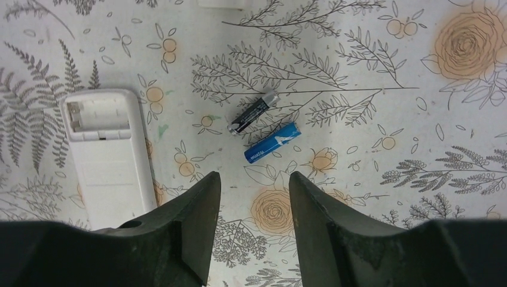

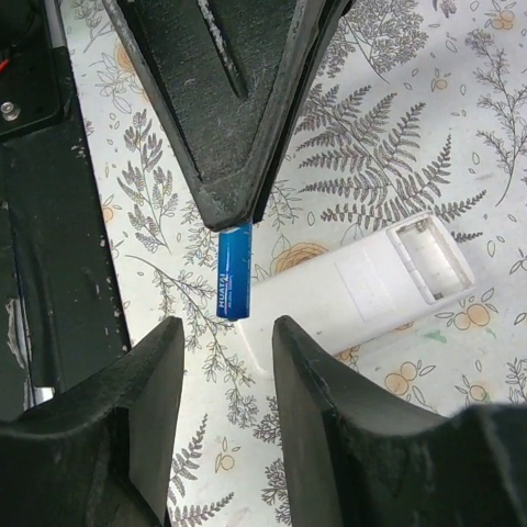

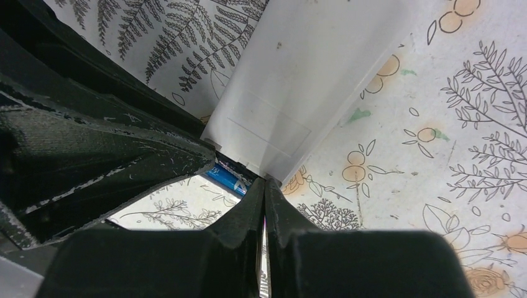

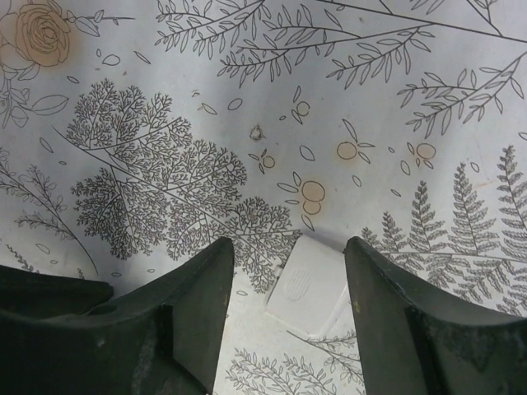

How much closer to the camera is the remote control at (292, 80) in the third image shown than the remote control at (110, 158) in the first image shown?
2.7 inches.
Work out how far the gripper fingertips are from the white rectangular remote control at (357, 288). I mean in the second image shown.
5.2 inches.
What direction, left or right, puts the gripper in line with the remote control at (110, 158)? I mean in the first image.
Left.
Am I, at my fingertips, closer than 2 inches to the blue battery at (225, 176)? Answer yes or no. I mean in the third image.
Yes.
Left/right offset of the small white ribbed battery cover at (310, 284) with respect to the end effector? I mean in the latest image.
Right by 0.4 inches.
